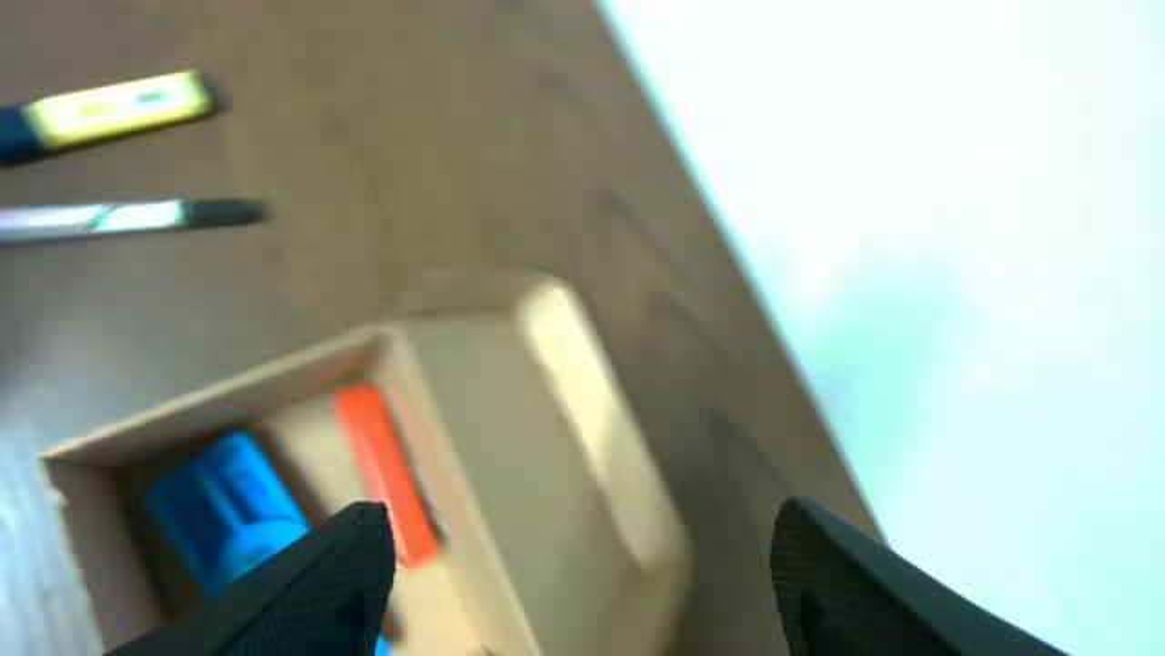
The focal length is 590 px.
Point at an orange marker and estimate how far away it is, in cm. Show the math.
Location: (361, 409)
Opposite edges: (353, 386), (423, 564)
Size in pixels = √((423 − 353)² + (564 − 386)²) = 191 px
True size ≈ 10.5 cm
Depth = focal length × true size ÷ size in pixels = 590 × 10.5 ÷ 191 = 32.4 cm
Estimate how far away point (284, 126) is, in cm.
38.3
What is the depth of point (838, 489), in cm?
50.8
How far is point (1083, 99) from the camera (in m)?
0.363
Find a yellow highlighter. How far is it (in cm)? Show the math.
Location: (55, 124)
Opposite edges: (100, 87), (111, 137)
Size in pixels = √((111 − 100)² + (137 − 87)²) = 51 px
True size ≈ 2.9 cm
Depth = focal length × true size ÷ size in pixels = 590 × 2.9 ÷ 51 = 33.5 cm
